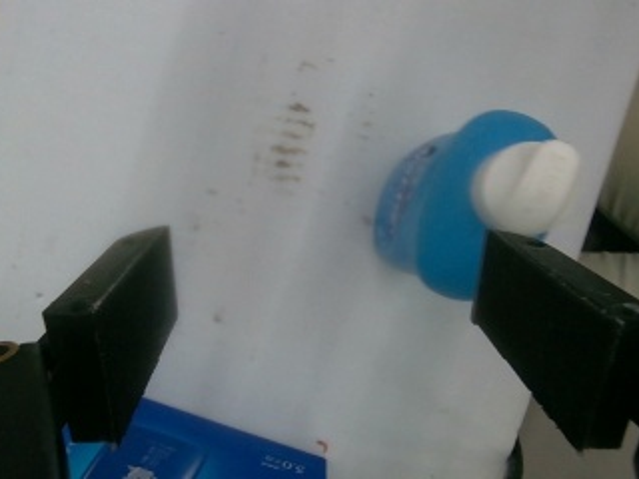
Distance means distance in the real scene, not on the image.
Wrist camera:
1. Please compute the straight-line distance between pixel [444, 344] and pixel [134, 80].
roughly 32.6cm
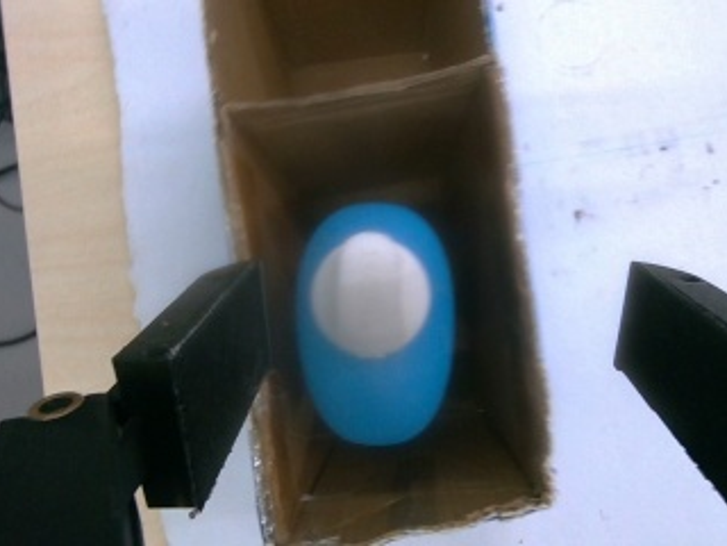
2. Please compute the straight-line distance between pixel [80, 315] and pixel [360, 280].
roughly 30.4cm
